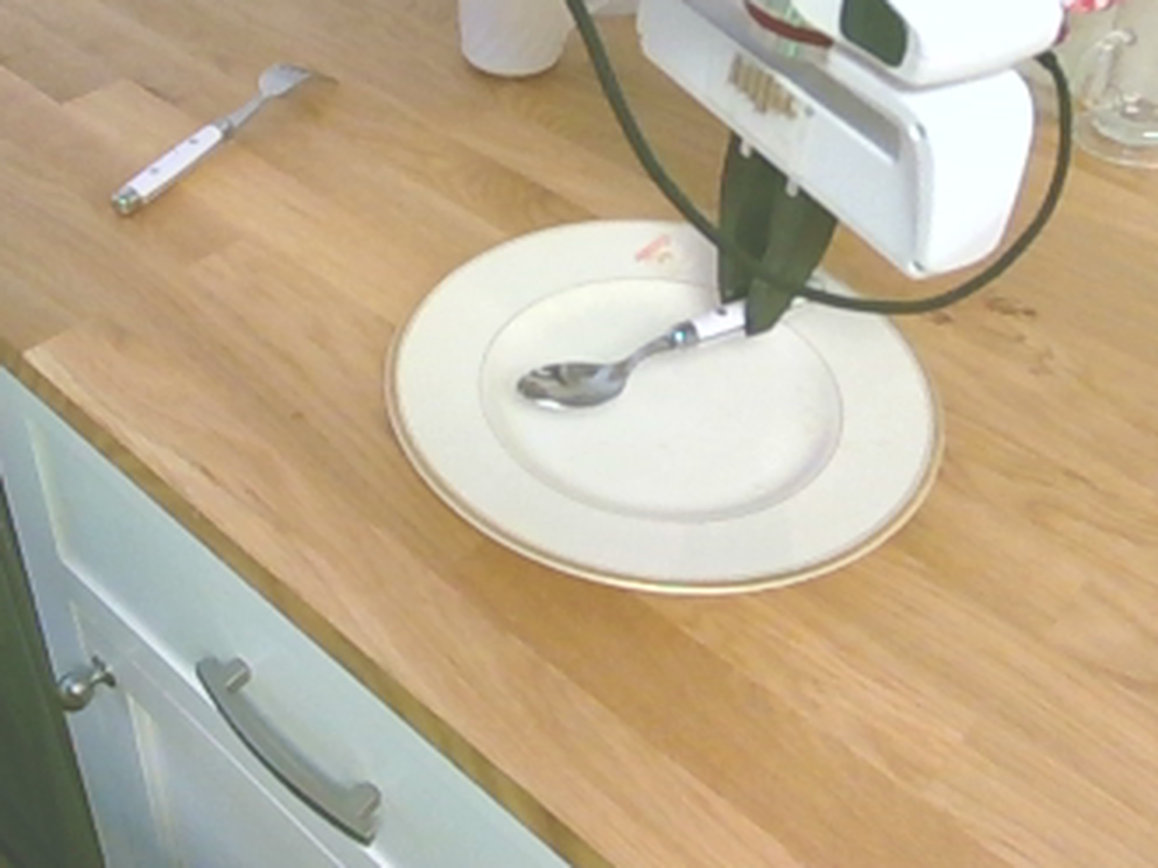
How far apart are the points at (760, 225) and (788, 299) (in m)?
0.037
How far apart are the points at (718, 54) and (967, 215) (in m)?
0.136
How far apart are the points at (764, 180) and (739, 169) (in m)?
0.014
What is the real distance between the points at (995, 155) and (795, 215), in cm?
10.5
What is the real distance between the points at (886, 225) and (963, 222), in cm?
3.1
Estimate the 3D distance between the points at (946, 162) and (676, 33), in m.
0.164
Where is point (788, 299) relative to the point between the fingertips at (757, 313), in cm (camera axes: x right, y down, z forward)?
1.0, -0.6, -2.0
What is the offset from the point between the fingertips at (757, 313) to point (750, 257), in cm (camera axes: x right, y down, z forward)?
-0.8, -2.5, -2.0
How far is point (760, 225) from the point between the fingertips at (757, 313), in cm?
4.9
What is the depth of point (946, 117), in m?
0.470
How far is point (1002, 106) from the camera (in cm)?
47.8
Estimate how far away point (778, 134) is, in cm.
56.2
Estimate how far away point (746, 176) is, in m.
0.601
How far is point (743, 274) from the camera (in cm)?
62.9
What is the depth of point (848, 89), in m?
0.521
